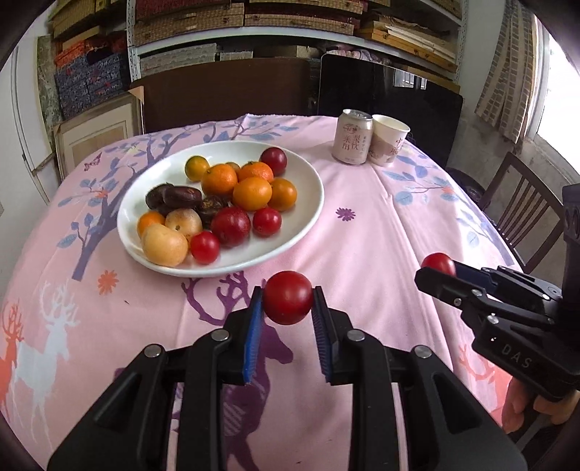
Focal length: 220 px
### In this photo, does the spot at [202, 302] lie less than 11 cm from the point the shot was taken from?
No.

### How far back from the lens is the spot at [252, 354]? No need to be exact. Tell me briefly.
From the lens, the spot at [252, 354] is about 8 cm away.

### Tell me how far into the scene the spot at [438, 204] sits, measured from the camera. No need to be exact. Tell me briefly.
The spot at [438, 204] has a depth from the camera of 30 cm.

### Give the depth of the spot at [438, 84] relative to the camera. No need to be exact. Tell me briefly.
The distance between the lens and the spot at [438, 84] is 80 cm.

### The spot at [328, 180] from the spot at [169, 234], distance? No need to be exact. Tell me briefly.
The real-world distance between the spot at [328, 180] and the spot at [169, 234] is approximately 24 cm.

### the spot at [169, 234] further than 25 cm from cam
No.

